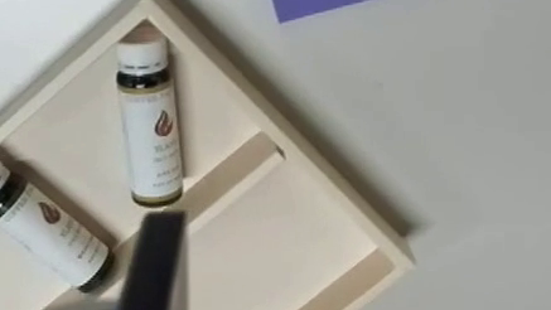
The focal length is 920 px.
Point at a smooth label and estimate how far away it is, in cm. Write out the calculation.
Location: (35, 221)
Edge pixels: (14, 204), (96, 271)
Size in pixels = √((96 − 14)² + (271 − 204)²) = 106 px
Physical size ≈ 4.9 cm
Distance = focal length × physical size ÷ size in pixels = 920 × 4.9 ÷ 106 = 42.5 cm
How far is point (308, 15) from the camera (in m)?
0.407
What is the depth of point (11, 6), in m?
0.393
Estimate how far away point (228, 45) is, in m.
0.409
